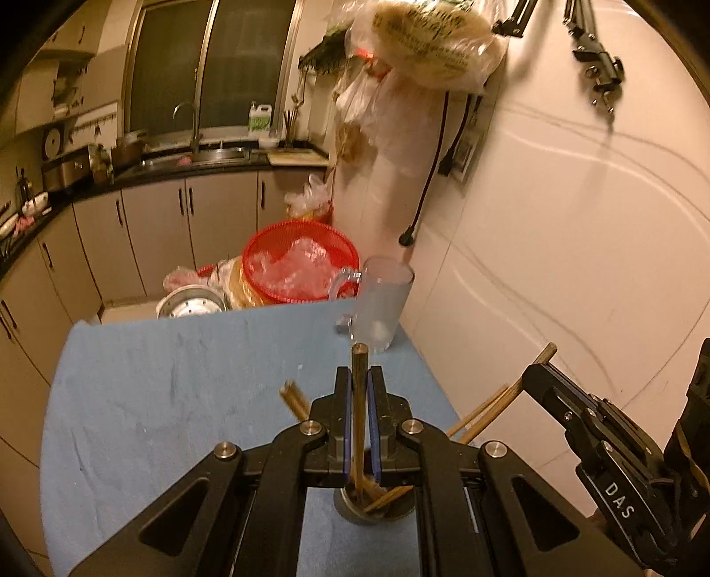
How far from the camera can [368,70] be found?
1.712ft

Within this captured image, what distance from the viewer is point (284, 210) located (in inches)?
52.07

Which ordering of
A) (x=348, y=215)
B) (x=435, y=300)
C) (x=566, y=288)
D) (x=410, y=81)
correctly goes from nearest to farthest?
1. (x=566, y=288)
2. (x=410, y=81)
3. (x=435, y=300)
4. (x=348, y=215)

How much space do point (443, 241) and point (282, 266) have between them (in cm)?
38.5

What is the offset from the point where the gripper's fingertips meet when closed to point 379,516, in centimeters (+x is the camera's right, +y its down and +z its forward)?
(2.3, 15.7, 6.1)

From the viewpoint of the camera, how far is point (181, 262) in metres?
1.284

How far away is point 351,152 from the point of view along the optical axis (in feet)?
2.845

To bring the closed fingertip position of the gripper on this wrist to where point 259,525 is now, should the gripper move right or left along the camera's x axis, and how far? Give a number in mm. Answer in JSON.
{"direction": "left", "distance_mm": 20}

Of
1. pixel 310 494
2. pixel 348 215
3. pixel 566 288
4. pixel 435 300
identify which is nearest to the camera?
pixel 310 494

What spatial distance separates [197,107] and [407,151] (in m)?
1.630

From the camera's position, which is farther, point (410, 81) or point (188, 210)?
point (188, 210)

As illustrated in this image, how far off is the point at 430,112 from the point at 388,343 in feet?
1.577

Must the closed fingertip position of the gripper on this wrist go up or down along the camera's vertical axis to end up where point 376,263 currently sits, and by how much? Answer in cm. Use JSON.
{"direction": "up", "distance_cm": 9.7}

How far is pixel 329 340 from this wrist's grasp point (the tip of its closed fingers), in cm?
34.8

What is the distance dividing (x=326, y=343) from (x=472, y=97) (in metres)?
0.548

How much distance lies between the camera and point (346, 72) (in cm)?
81.6

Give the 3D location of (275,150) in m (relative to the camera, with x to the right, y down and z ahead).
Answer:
(-0.451, -0.877, 1.327)

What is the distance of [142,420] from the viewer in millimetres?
275

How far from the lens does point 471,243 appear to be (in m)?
0.477

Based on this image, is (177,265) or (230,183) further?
(177,265)

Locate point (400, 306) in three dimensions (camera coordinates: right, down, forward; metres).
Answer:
(0.073, 0.004, 0.427)

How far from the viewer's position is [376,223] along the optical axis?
0.831 meters

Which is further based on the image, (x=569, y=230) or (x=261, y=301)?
(x=261, y=301)

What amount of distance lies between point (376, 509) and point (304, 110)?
185.1 centimetres

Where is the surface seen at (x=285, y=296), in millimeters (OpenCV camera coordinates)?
(-166, -18, 638)

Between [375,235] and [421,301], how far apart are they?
0.987 ft

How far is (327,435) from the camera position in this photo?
0.253 feet
